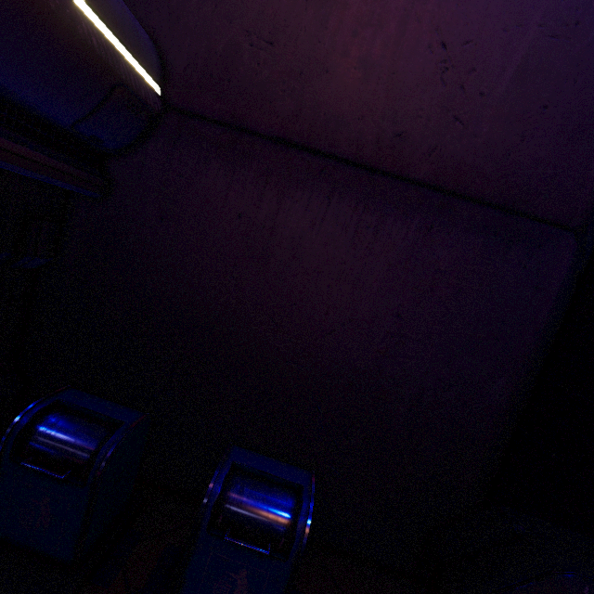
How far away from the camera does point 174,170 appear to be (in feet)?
10.2

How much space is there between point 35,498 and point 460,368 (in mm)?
3901

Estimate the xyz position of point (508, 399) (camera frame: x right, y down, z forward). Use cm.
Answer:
(218, 106, 306)

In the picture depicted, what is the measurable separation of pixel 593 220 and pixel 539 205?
39.3 inches

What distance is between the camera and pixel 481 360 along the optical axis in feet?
10.00

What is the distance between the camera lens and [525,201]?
289 centimetres

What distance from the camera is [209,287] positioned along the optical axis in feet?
10.5

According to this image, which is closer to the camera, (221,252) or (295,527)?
(295,527)

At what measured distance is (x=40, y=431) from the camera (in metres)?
2.39

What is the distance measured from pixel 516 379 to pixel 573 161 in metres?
2.17

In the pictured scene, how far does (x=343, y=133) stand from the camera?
2945 millimetres

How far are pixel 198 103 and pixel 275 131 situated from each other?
84 centimetres

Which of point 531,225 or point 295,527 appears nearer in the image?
point 295,527

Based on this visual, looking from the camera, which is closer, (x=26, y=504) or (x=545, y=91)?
(x=26, y=504)

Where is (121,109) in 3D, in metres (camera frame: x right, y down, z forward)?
(-1.56, -1.67, 2.63)

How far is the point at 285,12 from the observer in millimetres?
2883

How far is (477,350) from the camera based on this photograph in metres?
3.04

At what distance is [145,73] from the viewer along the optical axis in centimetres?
279

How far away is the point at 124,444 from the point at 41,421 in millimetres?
693

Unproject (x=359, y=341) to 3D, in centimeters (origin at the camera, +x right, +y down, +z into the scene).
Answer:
(66, 46, 312)

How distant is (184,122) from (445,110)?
2.60m
